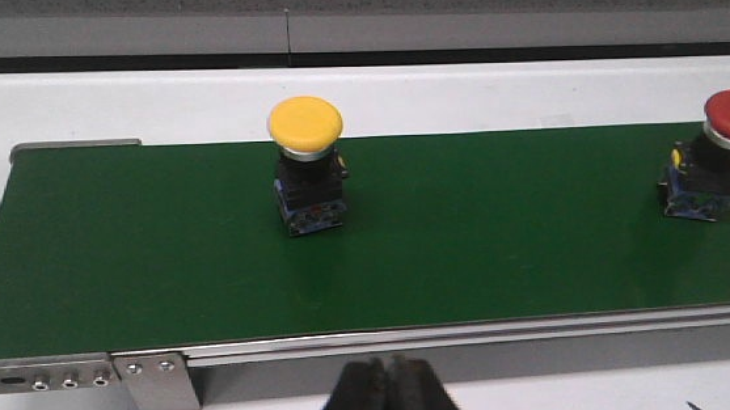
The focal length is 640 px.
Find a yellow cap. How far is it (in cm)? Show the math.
Position in the image: (303, 125)
Edge pixels: (269, 124), (341, 124)
Size in the image = 341 − 269 = 72 px
True size ≈ 3.6 cm
Distance = focal length × true size / size in the image = 640 × 3.6 / 72 = 32.0 cm
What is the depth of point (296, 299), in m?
0.348
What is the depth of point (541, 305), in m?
0.353
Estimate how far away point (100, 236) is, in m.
0.366
